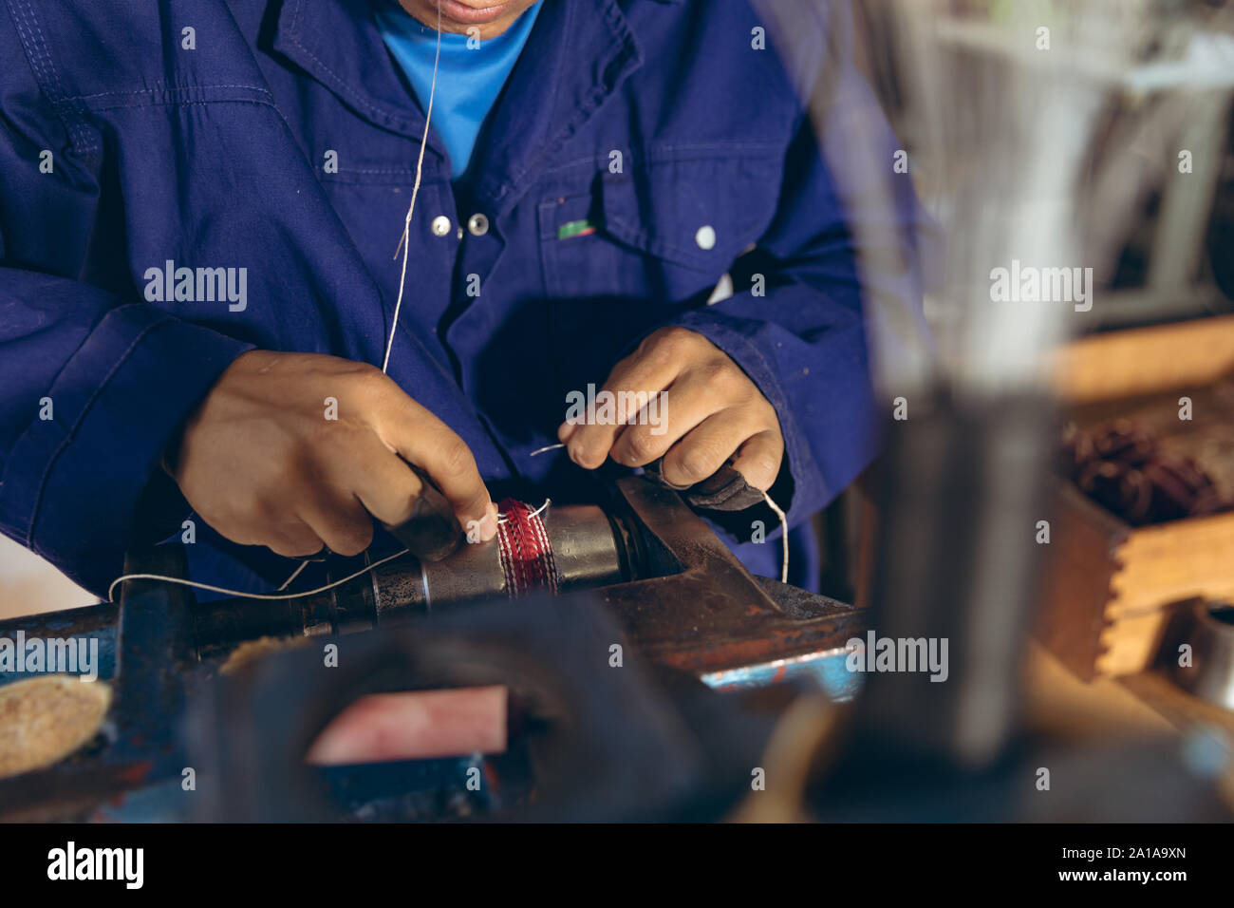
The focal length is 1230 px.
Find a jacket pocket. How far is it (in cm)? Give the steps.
Pixel: (661, 224)
Edges: (544, 266), (781, 177)
Apparent size = √((781 - 544)² + (266 - 177)²) = 253 px
True size ≈ 13.0 cm
Distance from the camera = focal length × true size / apparent size = 1230 × 13.0 / 253 = 63.2 cm
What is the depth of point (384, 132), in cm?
57.1
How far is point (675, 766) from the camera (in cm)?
35.5
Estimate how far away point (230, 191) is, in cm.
54.8
